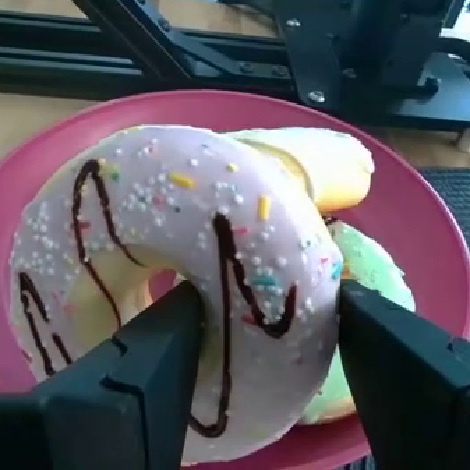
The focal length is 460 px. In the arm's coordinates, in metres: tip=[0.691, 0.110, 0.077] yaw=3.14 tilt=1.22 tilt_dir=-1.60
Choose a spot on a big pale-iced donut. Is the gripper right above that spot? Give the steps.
Big pale-iced donut: at (170, 200)
Where the gripper would land: (272, 297)
Offset right in the picture ~ -0.024 m
Offset up in the picture ~ 0.003 m
Picture right, in the arm's axes = (cos(yaw), sin(yaw)) = (cos(3.14), sin(3.14)) = (-1.000, 0.002)
Picture up, in the arm's axes = (-sin(yaw), cos(yaw)) = (-0.002, -1.000)
Move = offset right * picture right + offset up * picture up = -0.024 * (-1.000, 0.002) + 0.003 * (-0.002, -1.000) = (0.024, -0.003) m
Goal = tip + move = (0.691, 0.110) + (0.024, -0.003) = (0.715, 0.107) m
Length of the move = sqrt(0.024**2 + (-0.003)**2) = 0.024 m
Lined up (within 0.02 m)? 0.024 >= 0.02, so no
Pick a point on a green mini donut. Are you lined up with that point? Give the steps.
Green mini donut: at (371, 268)
Where the gripper would land: (272, 297)
Offset right in the picture ~ 0.044 m
Offset up in the picture ~ 0.041 m
Picture right, in the arm's axes = (cos(yaw), sin(yaw)) = (cos(3.14), sin(3.14)) = (-1.000, 0.002)
Picture up, in the arm's axes = (-sin(yaw), cos(yaw)) = (-0.002, -1.000)
Move = offset right * picture right + offset up * picture up = 0.044 * (-1.000, 0.002) + 0.041 * (-0.002, -1.000) = (-0.044, -0.041) m
Goal = tip + move = (0.691, 0.110) + (-0.044, -0.041) = (0.647, 0.069) m
Length of the move = sqrt((-0.044)**2 + (-0.041)**2) = 0.060 m
Lined up (within 0.02 m)? 0.060 >= 0.02, so no
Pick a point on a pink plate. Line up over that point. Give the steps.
Pink plate: at (403, 216)
Where the gripper would land: (272, 297)
Offset right in the picture ~ 0.075 m
Offset up in the picture ~ 0.090 m
Picture right, in the arm's axes = (cos(yaw), sin(yaw)) = (cos(3.14), sin(3.14)) = (-1.000, 0.002)
Picture up, in the arm's axes = (-sin(yaw), cos(yaw)) = (-0.002, -1.000)
Move = offset right * picture right + offset up * picture up = 0.075 * (-1.000, 0.002) + 0.090 * (-0.002, -1.000) = (-0.075, -0.090) m
Goal = tip + move = (0.691, 0.110) + (-0.075, -0.090) = (0.616, 0.020) m
Length of the move = sqrt((-0.075)**2 + (-0.090)**2) = 0.117 m
Lined up to begin with (within 0.02 m)? 0.117 >= 0.02, so no
